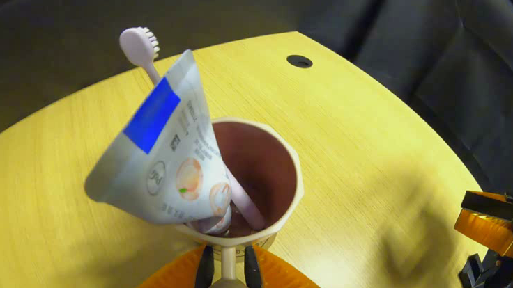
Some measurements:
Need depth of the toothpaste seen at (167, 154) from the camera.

5.4 centimetres

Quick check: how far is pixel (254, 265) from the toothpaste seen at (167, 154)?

8.4 centimetres

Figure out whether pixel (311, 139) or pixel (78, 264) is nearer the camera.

pixel (78, 264)

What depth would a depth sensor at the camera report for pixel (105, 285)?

14.2 centimetres

